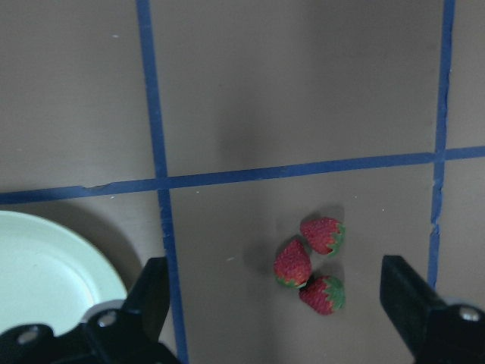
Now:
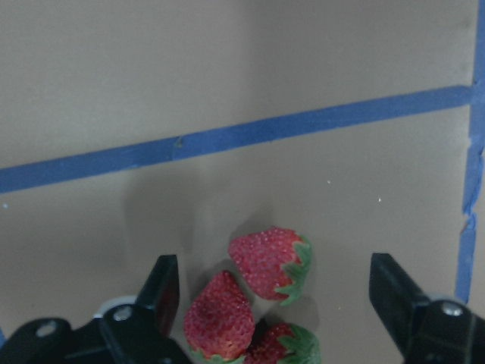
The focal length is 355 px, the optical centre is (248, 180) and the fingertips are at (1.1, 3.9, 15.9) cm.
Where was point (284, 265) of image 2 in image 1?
[331, 233]
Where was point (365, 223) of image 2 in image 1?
[374, 222]
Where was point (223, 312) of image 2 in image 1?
[297, 257]
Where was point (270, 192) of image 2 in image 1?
[325, 199]
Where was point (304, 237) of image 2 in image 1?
[342, 223]
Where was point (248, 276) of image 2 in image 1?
[311, 239]
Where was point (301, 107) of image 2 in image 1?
[344, 157]
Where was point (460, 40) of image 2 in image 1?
[427, 130]
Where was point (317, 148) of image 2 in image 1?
[351, 178]
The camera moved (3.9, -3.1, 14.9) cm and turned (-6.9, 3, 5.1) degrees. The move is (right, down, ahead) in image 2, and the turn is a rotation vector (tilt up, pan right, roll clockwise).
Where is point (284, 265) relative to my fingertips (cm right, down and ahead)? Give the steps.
In image 1: (331, 233)
Lens distortion: small
Without the rotation = (331, 233) rotated by (6.9, -3, -5.1) degrees = (313, 183)
Disparity in y = 183 - 265 = -82 px
Pixels from centre = 183 - 180 = 3 px
Depth = (focal length * move down - pixels from centre * move ahead) / disparity = (355 * (-3.1) - 3 * 14.9) / (-82) = (-1100.5 - 44.7) / (-82) = -1145.2 / (-82) = 14.0 cm
Right of the camera = (x - centre x) * depth / focal length = (284 - 248) * 14.0 / 355 = 1.4 cm
Down from the camera = (y - centre y) * depth / focal length = (265 - 180) * 14.0 / 355 = 3.4 cm
Offset = (right, down, depth) - fingertips = (1.4, 3.4, 14.0) - (1.1, 3.9, 15.9) = (0.3, -0.5, -1.9) cm
Between the fingers? yes
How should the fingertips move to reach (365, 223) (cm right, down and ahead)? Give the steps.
In image 1: (374, 222)
Lens distortion: small
Without the rotation = (374, 222) rotated by (6.9, -3, -5.1) degrees = (354, 168)
Disparity in y = 168 - 223 = -55 px
Pixels from centre = 168 - 180 = -12 px
Depth = (focal length * move down - pixels from centre * move ahead) / disparity = (355 * (-3.1) - (-12) * 14.9) / (-55) = (-1100.5 - (-178.8)) / (-55) = -921.7 / (-55) = 16.8 cm
Right of the camera = (x - centre x) * depth / focal length = (365 - 248) * 16.8 / 355 = 5.5 cm
Down from the camera = (y - centre y) * depth / focal length = (223 - 180) * 16.8 / 355 = 2.0 cm
Offset = (right, down, depth) - fingertips = (5.5, 2.0, 16.8) - (1.1, 3.9, 15.9) = (4.4, -1.9, 0.9) cm
Between the fingers? maybe
